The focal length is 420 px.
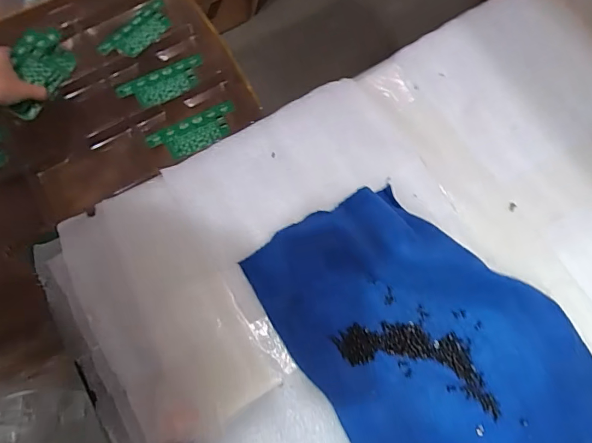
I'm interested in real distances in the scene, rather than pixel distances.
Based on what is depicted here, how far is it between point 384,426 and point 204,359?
0.123 m

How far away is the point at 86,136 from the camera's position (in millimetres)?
614

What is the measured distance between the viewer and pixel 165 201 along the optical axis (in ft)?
1.016

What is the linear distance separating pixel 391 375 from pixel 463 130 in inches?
7.66

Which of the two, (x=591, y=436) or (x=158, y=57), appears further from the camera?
(x=158, y=57)

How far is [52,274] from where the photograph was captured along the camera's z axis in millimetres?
297

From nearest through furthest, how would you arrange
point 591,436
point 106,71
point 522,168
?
point 591,436
point 522,168
point 106,71

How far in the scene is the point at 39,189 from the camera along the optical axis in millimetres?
607

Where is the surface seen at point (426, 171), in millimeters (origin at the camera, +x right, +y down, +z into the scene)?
(100, -39, 324)

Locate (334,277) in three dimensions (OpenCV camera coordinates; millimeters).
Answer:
(26, 38, 290)

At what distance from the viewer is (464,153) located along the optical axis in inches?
12.92

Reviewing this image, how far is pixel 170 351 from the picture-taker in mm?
284

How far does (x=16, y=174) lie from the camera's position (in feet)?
1.956

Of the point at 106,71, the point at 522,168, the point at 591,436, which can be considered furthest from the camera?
the point at 106,71

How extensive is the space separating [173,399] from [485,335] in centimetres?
21.0

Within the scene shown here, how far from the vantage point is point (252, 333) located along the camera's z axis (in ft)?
0.935

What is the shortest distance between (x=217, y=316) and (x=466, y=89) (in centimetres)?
26.7

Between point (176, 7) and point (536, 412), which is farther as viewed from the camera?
point (176, 7)

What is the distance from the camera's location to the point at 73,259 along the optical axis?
30.0cm

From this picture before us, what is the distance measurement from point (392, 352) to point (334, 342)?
3.9 cm

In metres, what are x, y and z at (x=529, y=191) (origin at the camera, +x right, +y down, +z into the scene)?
(0.177, -0.023, 0.321)

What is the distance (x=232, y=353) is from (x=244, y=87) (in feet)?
1.552
